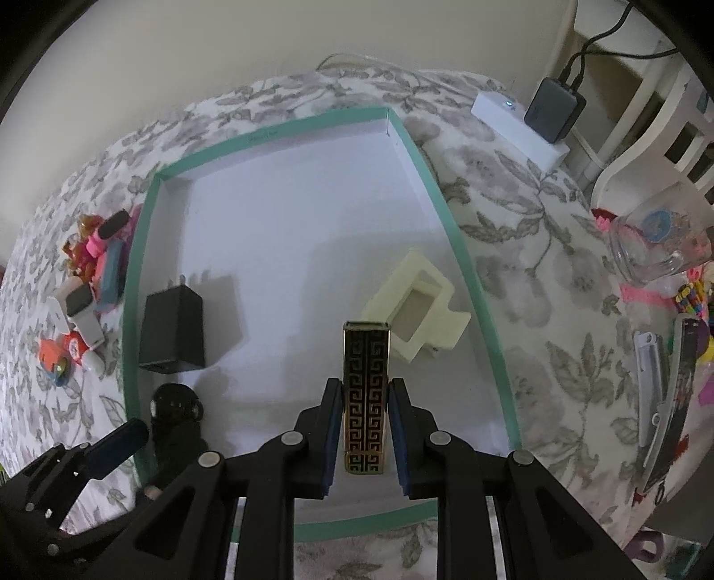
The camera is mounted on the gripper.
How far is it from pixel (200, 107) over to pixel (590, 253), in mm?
approximately 516 millimeters
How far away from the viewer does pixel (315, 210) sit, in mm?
approximately 190 millimeters
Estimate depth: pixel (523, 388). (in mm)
approximately 153 millimeters
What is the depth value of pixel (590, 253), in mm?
approximately 184 millimeters
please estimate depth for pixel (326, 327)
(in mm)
approximately 165 millimeters
